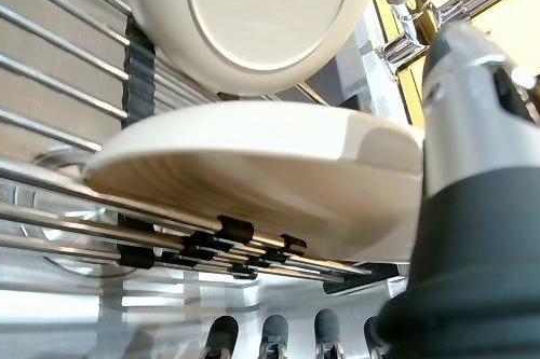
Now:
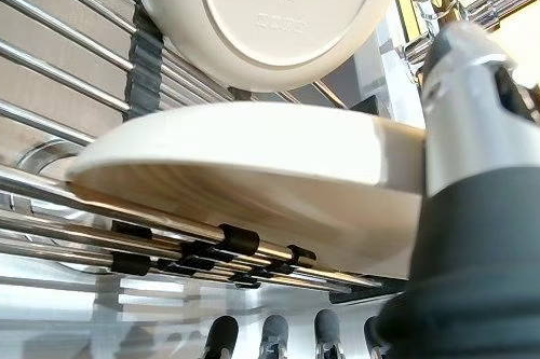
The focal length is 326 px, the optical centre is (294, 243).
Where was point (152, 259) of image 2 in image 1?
[156, 252]
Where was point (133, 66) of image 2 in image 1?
[128, 76]
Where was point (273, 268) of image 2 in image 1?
[268, 257]
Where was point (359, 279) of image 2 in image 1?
[349, 267]
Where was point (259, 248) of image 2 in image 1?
[254, 237]
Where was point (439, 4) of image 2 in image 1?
[413, 6]
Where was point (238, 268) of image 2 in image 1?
[235, 259]
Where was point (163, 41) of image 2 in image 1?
[155, 52]
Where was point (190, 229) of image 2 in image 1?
[192, 219]
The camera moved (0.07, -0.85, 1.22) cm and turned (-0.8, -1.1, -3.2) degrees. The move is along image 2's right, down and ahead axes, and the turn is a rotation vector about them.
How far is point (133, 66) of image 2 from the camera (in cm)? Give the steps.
Match in image 1: (128, 76)
Lens distortion: small
Without the rotation = (128, 76) rotated by (0.8, 1.1, 3.2) degrees = (144, 63)
Shift in x = 144 − 133 = 11 px
Pixels from centre = 144 − 294 = -150 px
Depth = (focal length × move right − pixels from centre × move ahead) ÷ shift = (326 × 0.07 − (-150) × 1.22) ÷ 11 = (22.82 − (-183)) ÷ 11 = 205.82 ÷ 11 = 18.7 cm
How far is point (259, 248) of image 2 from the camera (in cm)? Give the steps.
Match in image 1: (254, 237)
Lens distortion: small
Without the rotation = (254, 237) rotated by (0.8, 1.1, 3.2) degrees = (261, 230)
Shift in y = 230 − 248 = -18 px
Pixels from centre = 230 − 243 = -13 px
Depth = (focal length × move down − pixels from centre × move ahead) ÷ shift = (326 × (-0.85) − (-13) × 1.22) ÷ (-18) = (-277.1 − (-15.86)) ÷ (-18) = -261.24 ÷ (-18) = 14.5 cm
